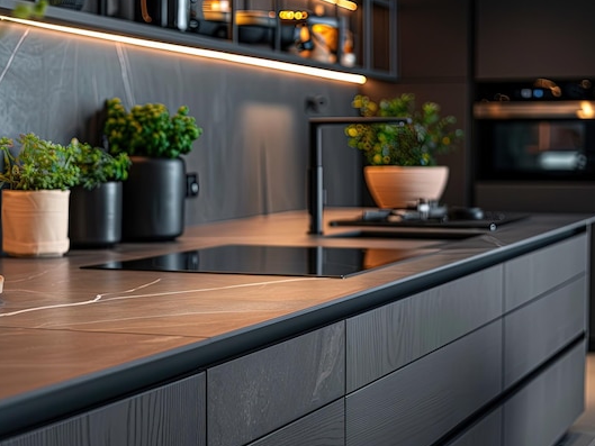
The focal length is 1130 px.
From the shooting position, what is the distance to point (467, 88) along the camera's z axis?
5402 mm

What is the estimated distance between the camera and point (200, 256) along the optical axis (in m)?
2.53

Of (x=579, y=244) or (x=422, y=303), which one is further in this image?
(x=579, y=244)

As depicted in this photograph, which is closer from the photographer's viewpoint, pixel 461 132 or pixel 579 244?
pixel 579 244

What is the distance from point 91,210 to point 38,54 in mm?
445

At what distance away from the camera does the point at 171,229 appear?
2.89 metres

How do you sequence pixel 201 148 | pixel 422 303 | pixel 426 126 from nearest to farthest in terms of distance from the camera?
pixel 422 303
pixel 201 148
pixel 426 126

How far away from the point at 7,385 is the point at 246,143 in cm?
296

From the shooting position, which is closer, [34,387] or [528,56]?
[34,387]

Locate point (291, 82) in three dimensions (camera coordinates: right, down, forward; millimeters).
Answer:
(-22, -546, 4369)

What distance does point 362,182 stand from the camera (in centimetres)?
527

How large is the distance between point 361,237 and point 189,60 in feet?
2.58

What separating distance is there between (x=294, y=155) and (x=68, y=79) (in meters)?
1.66

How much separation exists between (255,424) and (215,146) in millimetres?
2276

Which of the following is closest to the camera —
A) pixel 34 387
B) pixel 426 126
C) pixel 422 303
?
pixel 34 387

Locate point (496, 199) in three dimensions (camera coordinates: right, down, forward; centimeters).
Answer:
(95, -11, 538)

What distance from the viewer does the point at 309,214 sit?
3316mm

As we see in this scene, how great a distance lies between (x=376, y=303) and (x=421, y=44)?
11.5 feet

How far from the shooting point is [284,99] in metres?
4.31

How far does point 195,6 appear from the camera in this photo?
3152mm

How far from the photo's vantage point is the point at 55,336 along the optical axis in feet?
4.54

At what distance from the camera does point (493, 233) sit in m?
3.26

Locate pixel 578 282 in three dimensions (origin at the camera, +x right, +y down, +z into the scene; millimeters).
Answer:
(989, 210, 3959)
